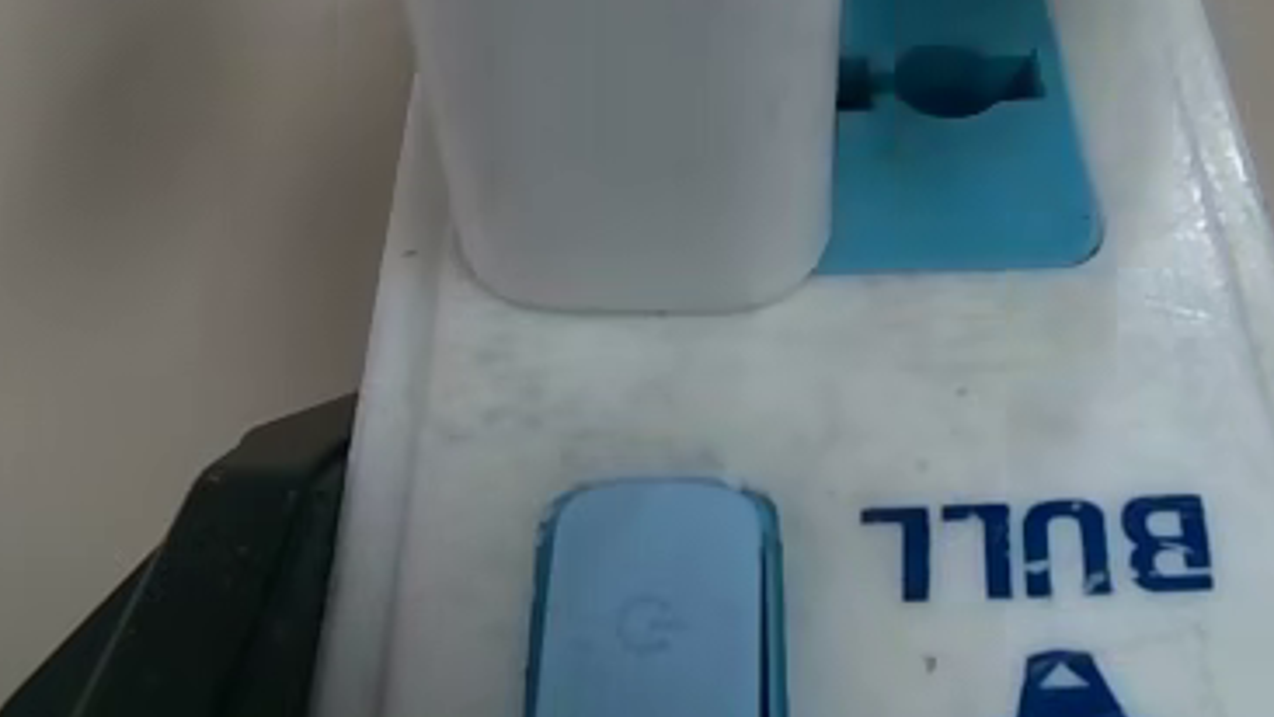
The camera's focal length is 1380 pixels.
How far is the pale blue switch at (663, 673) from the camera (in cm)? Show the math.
True span ~ 1.3 cm
Endpoints: (527, 673), (784, 673)
Span in the image = 784 - 527 = 257 px
Distance from the camera = focal length * true span / span in the image = 1380 * 1.3 / 257 = 7.0 cm
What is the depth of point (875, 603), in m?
0.071
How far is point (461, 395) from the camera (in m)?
0.079
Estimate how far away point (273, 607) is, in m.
0.070
